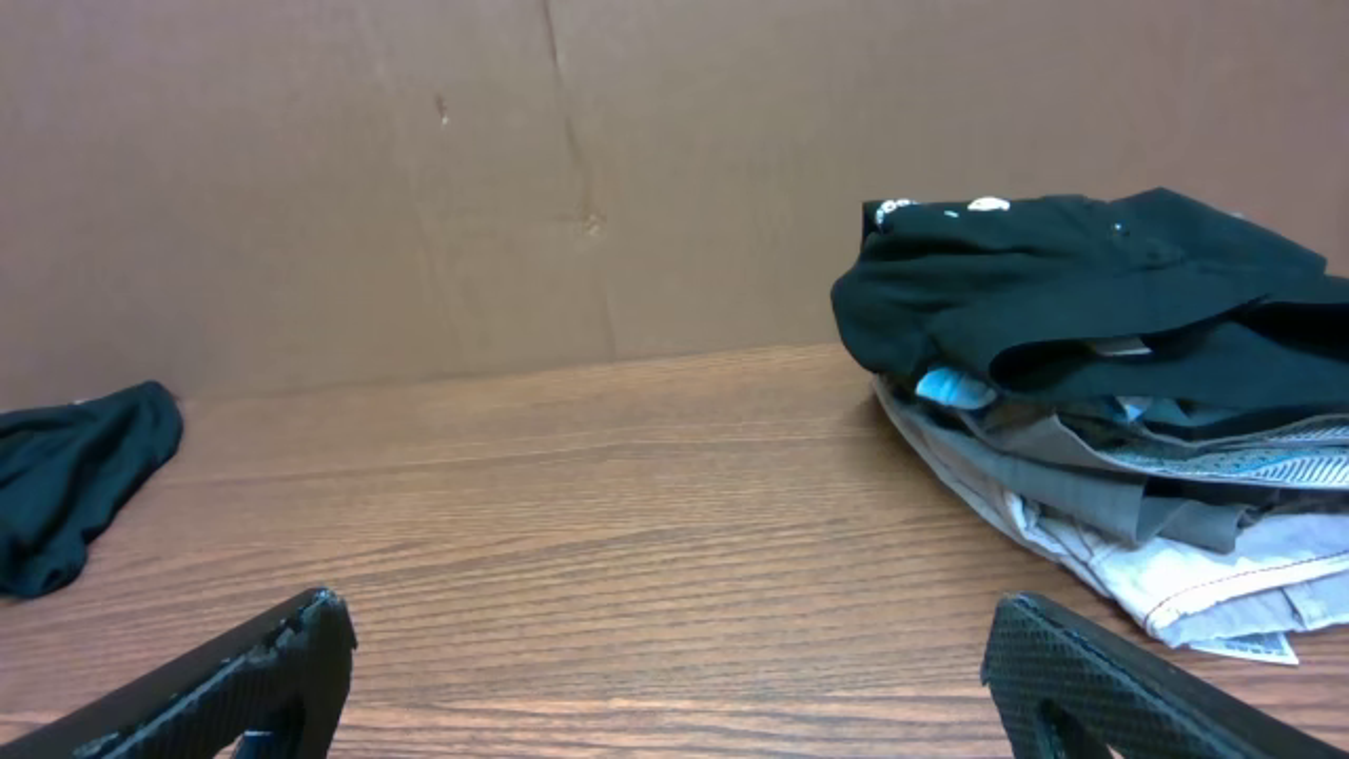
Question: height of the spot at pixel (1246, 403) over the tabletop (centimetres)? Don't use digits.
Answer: eleven centimetres

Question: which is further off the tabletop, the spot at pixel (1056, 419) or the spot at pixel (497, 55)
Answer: the spot at pixel (497, 55)

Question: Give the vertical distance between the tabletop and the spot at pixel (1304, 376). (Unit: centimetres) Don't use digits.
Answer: eleven centimetres

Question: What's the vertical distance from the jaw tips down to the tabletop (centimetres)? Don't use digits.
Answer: nineteen centimetres

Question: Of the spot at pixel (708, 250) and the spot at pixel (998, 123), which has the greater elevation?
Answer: the spot at pixel (998, 123)

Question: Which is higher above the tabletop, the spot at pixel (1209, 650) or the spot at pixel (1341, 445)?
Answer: the spot at pixel (1341, 445)

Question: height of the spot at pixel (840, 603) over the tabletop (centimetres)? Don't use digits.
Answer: zero centimetres

